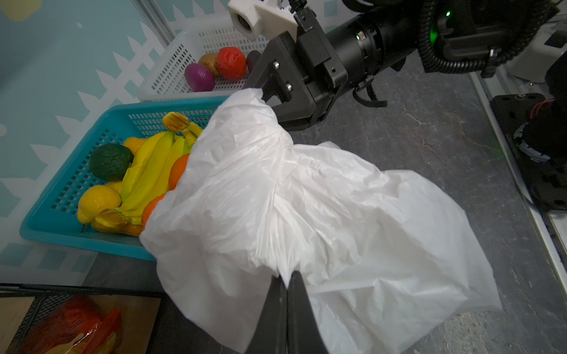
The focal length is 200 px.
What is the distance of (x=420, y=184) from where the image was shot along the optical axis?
108 mm

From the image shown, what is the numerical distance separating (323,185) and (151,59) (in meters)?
0.64

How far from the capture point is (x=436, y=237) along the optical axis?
96mm

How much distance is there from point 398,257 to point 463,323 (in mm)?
243

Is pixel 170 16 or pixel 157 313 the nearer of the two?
pixel 157 313

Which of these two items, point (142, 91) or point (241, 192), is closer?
point (241, 192)

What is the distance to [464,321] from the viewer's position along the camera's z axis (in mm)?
233

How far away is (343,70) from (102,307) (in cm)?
42.4

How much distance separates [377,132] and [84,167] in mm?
574

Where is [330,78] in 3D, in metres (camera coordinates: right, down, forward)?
(0.033, -0.066, 0.150)

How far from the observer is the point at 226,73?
1.661ft

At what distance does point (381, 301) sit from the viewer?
9.5 cm

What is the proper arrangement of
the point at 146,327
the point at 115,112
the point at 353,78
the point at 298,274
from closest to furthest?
1. the point at 298,274
2. the point at 353,78
3. the point at 146,327
4. the point at 115,112

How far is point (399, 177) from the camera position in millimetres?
111

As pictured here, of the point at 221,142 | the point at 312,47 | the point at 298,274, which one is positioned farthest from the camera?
the point at 312,47

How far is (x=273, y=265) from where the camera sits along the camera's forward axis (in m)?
0.08

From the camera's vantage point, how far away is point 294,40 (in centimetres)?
17.1

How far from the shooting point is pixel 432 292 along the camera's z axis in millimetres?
95

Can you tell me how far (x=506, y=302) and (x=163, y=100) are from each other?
0.61 metres

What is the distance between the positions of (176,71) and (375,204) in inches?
23.40

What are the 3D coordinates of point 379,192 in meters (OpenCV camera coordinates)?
(0.048, 0.011, 0.103)

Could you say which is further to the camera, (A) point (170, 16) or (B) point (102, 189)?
(A) point (170, 16)

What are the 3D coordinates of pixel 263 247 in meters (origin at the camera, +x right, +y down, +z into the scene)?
(-0.010, 0.030, 0.084)
